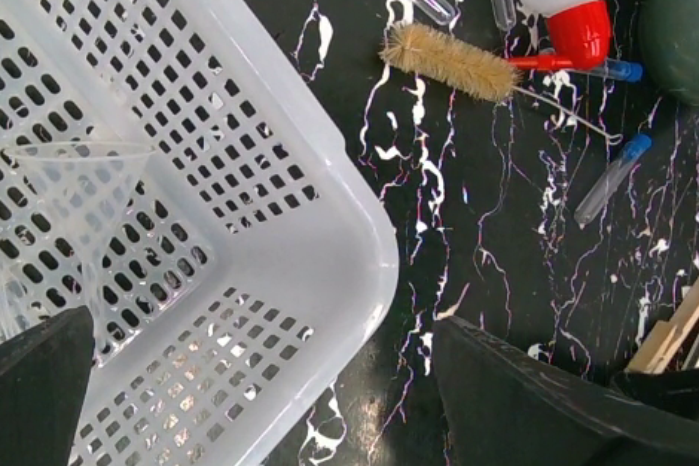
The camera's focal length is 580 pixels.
> Panning which way, left or right, would be sensible if you want the white basket located at [97, 23] centred in the shot?
left
> Going by the picture, should the red cap located at [579, 30] be shifted right or left to make it more off-centre?
right
